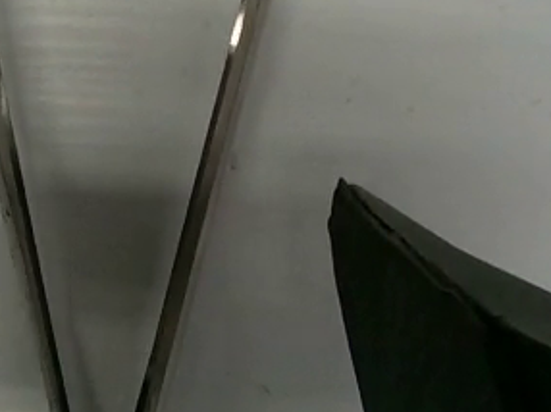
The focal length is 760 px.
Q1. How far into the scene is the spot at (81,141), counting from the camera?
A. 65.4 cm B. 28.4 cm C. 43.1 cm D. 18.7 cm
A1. D

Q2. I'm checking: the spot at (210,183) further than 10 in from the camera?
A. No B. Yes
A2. A

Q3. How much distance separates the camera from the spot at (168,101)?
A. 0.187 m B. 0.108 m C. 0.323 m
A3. A

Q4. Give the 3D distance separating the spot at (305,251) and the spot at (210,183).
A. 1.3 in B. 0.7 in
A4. A

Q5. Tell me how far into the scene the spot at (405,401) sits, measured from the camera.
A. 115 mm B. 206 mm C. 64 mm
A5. A

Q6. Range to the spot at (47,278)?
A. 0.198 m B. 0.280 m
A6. A

